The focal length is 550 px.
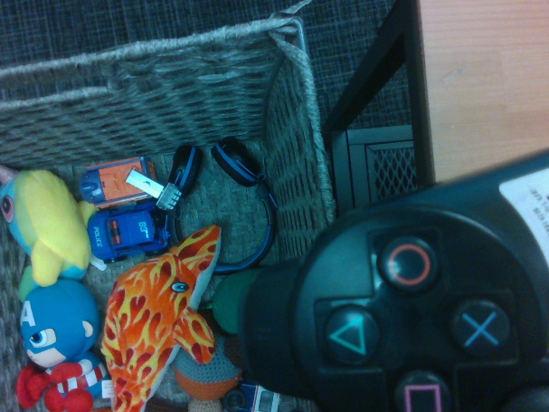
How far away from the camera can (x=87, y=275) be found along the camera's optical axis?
1.916ft

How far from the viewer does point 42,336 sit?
1.683 ft

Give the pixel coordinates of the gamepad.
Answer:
[418, 313]

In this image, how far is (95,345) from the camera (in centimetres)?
56.3

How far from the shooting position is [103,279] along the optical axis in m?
0.58

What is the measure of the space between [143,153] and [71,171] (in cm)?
8.1

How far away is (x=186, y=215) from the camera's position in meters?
0.59

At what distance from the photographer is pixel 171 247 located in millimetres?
583

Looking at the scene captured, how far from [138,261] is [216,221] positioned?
3.65 inches

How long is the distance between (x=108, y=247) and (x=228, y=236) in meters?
0.12

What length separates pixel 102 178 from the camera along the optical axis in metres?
0.57

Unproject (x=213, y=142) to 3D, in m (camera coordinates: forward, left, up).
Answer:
(0.580, 0.064, 0.067)

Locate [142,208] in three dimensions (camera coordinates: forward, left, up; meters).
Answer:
(0.563, 0.136, -0.003)

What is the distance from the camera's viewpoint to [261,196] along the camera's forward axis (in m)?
0.58

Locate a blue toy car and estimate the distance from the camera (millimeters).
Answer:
(127, 236), 551 millimeters
